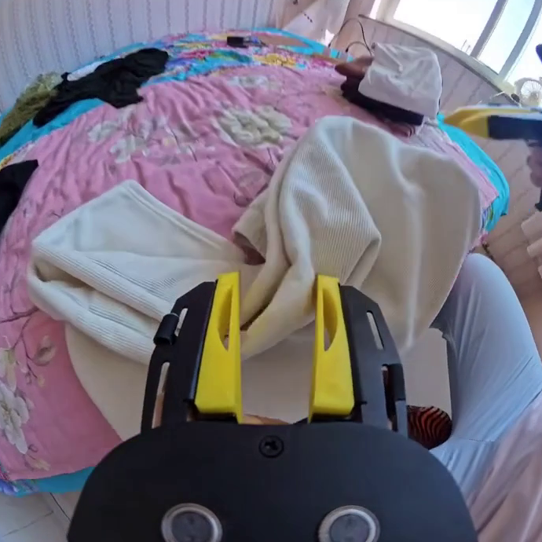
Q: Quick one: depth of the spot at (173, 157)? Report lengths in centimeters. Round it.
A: about 47 centimeters
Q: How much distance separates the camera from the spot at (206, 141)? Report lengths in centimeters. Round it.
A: about 51 centimeters
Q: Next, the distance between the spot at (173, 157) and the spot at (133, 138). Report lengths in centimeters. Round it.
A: about 17 centimeters
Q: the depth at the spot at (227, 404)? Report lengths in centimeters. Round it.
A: about 6 centimeters
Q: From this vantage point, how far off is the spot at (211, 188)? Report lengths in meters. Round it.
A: about 0.44 meters
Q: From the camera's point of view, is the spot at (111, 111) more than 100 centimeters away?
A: no
